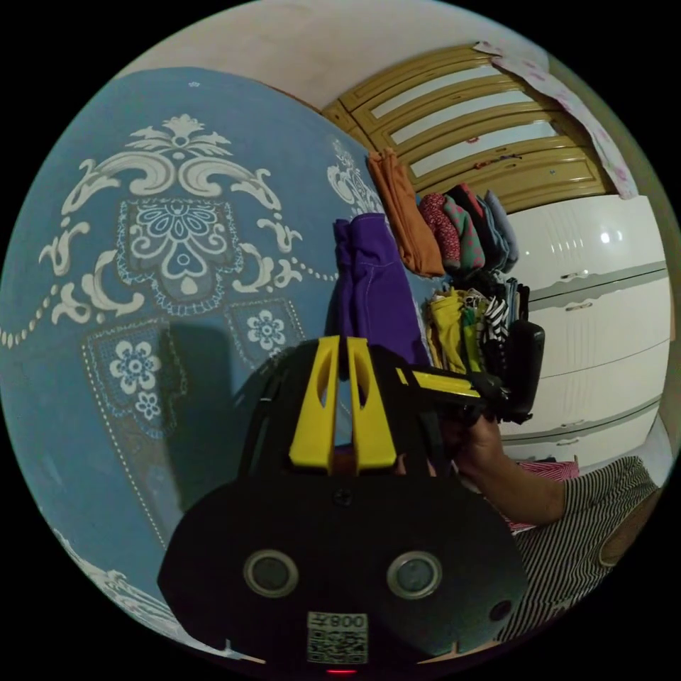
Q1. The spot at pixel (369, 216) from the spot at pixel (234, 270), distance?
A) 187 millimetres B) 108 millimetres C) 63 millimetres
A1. A

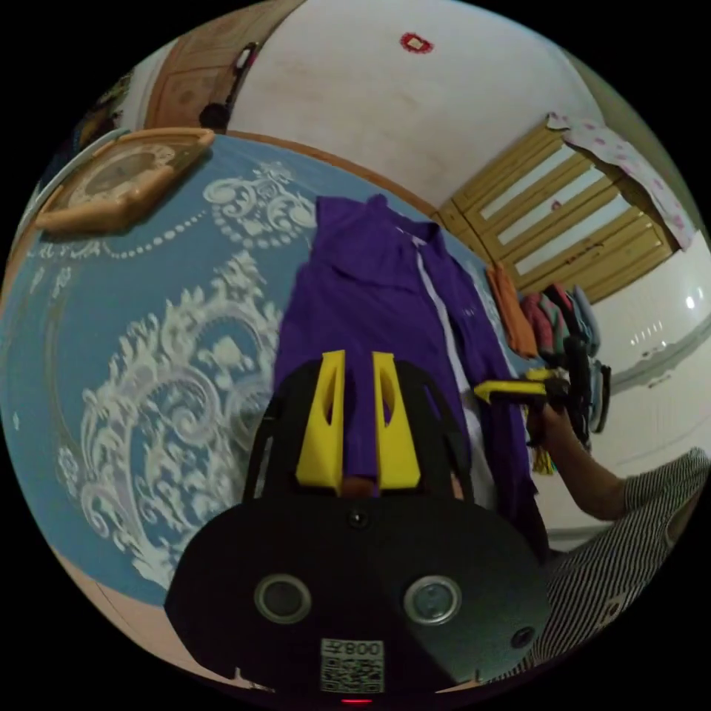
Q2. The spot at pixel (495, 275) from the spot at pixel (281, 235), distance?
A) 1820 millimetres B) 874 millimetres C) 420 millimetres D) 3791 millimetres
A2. B

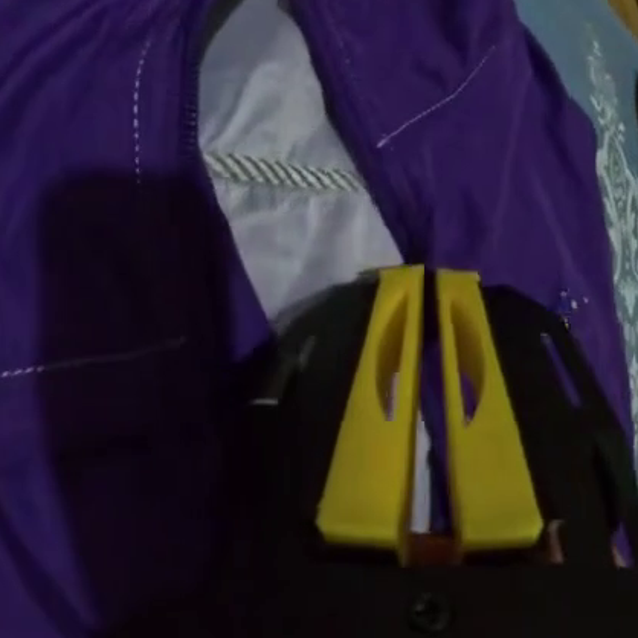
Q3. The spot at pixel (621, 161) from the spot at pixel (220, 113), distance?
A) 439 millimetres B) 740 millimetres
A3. A

